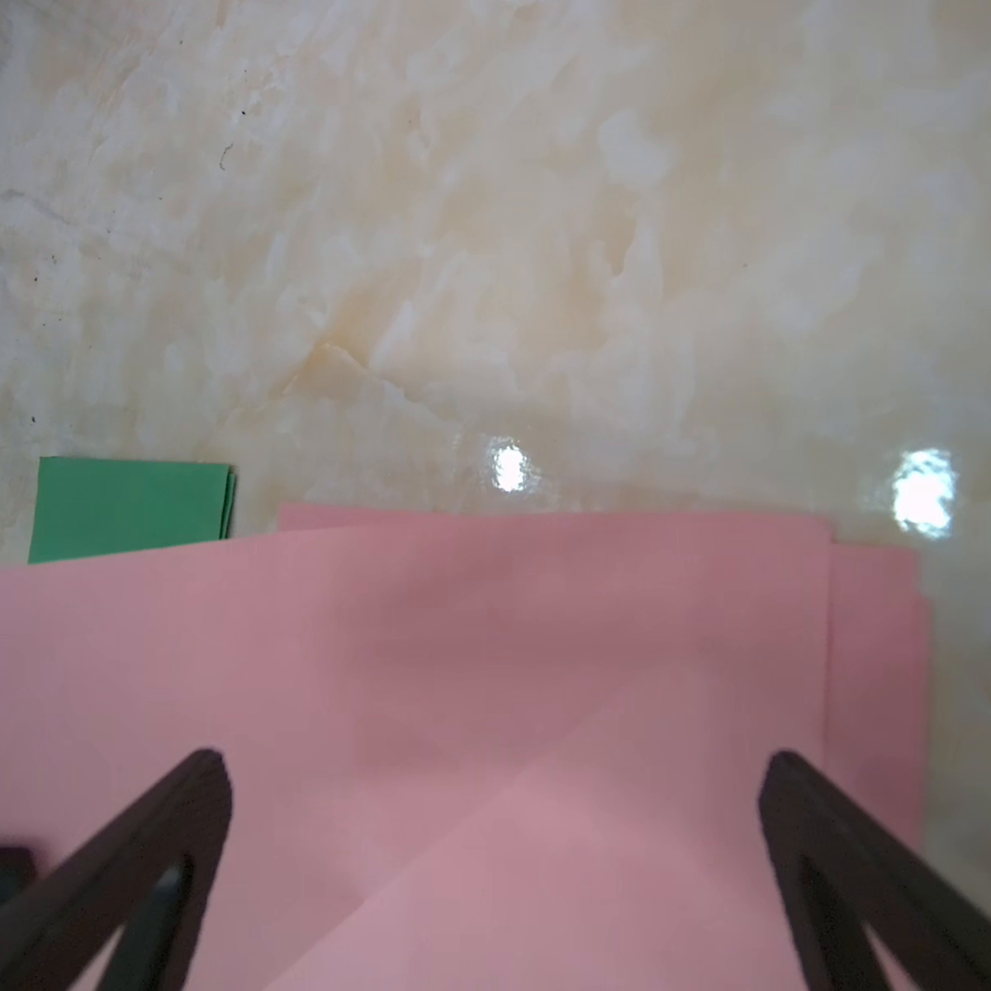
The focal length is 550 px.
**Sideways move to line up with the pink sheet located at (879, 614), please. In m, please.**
0.07 to the right

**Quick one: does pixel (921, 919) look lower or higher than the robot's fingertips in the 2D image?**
lower

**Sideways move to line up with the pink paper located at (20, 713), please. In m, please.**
0.10 to the left

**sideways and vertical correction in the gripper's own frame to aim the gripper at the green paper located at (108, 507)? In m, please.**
0.20 to the left / 0.05 down

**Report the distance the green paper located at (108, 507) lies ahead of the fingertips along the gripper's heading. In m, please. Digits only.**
0.18

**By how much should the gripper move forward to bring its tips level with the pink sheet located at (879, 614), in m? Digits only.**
0.02

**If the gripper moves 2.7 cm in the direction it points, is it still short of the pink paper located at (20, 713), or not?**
no

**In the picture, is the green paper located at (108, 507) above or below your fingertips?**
above

